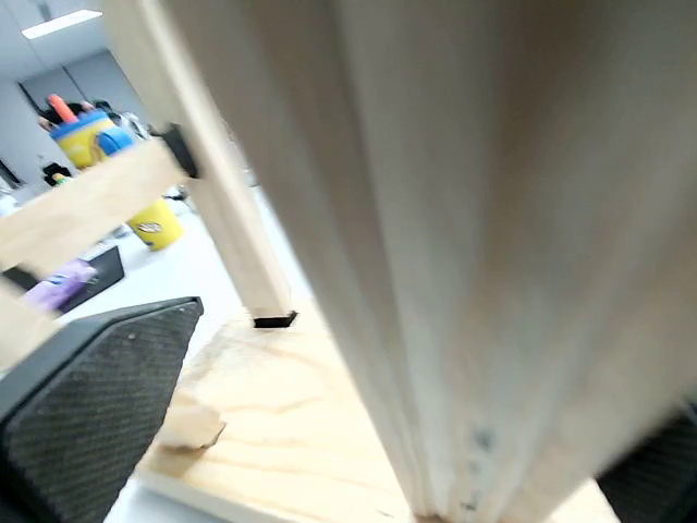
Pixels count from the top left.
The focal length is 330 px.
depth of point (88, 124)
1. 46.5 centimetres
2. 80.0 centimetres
1. 46.5 centimetres
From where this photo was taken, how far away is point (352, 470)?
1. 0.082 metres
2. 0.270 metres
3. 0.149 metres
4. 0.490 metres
3. 0.149 metres
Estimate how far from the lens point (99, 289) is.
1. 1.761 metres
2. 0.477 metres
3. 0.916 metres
2. 0.477 metres
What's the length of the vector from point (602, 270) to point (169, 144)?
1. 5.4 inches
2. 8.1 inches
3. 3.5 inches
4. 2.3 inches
2. 8.1 inches
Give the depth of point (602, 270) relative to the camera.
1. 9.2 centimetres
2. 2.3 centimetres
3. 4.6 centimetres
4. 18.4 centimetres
3. 4.6 centimetres
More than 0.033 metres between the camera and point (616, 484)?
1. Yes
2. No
1. Yes
